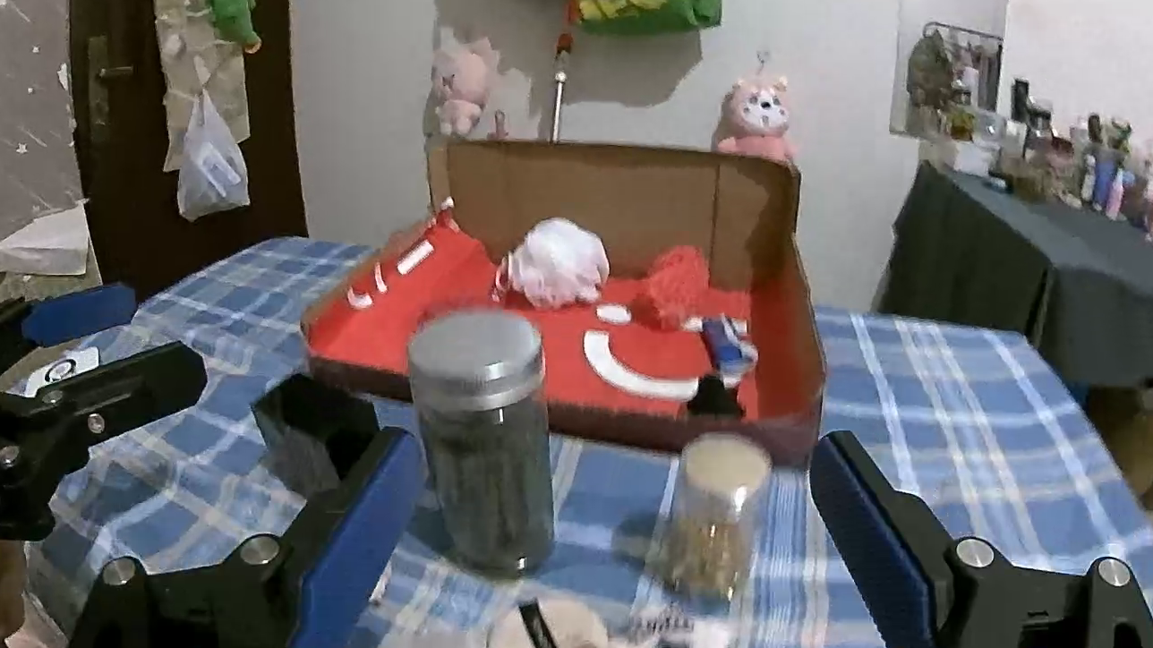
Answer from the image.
Which side of the image would the cardboard box at pixel (650, 201) move toward on its way to the metal lid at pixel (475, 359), the left or the right?
left
The spot occupied by the metal lid at pixel (475, 359) is where the smaller jar at pixel (724, 473) needs to end up; what move in the camera's left/right, up/down and forward/back directions gets it there? Answer in cm.
left by 9.8 cm, up by 5.0 cm, back by 1.4 cm
Compared with 8 cm, is the metal lid narrower?
yes
Assuming the cardboard box at pixel (650, 201) stays put, should the metal lid be carried down or up in the picture to reach it?
up
to bring the metal lid to the cardboard box at pixel (650, 201), closer to camera or farther from camera?
farther
